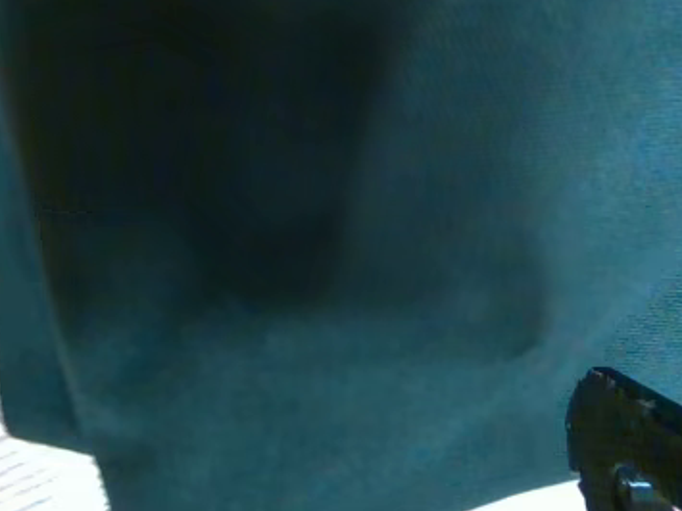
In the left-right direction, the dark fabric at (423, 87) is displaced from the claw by 3.0 cm right.
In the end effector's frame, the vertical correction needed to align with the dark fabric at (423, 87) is 3.2 cm up.
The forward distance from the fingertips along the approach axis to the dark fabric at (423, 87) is 4.9 cm.
